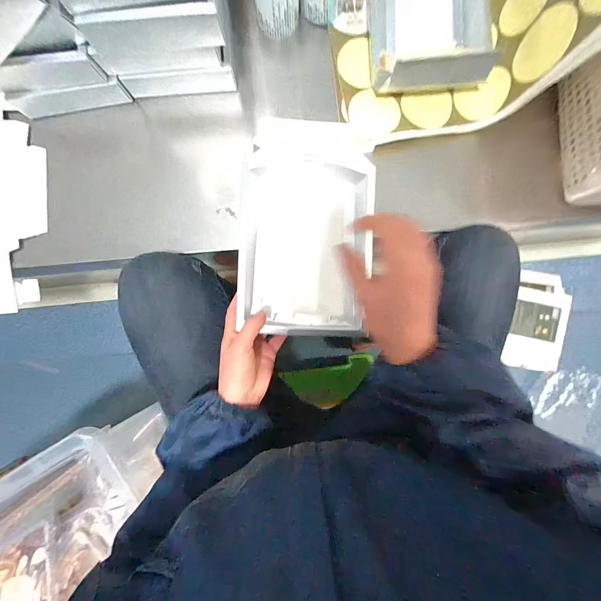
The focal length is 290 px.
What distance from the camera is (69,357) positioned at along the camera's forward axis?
966mm

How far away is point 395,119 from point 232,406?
46.9 centimetres

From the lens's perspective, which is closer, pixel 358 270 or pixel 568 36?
pixel 358 270

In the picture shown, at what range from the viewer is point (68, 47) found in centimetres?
36.9

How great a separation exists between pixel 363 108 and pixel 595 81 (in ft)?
0.991

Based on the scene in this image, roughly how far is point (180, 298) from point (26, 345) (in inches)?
34.13

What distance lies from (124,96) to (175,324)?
36.2 centimetres

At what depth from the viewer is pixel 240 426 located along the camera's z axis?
0.312 meters

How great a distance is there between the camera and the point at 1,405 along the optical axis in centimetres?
91.6

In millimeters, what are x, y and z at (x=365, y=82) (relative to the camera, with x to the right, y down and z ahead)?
(102, -343, 463)

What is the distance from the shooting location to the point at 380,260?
0.819 feet

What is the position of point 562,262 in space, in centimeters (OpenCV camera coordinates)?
(73.8, -10.6, 82.7)

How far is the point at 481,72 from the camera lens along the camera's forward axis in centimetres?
39.9

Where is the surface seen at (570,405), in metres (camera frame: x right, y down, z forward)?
(0.771, 0.301, 0.839)

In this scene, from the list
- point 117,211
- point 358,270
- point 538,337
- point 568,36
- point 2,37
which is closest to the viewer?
point 358,270

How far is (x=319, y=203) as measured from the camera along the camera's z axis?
0.386 meters

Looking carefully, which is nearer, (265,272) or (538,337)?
(265,272)

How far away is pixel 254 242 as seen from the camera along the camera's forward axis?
0.397m

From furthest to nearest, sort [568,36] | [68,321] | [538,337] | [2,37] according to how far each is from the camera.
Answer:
1. [68,321]
2. [538,337]
3. [568,36]
4. [2,37]

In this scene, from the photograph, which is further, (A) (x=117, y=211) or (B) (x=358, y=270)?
(A) (x=117, y=211)

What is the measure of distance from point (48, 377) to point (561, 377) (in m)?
1.580

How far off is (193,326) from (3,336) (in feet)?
2.870

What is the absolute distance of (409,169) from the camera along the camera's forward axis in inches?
19.50
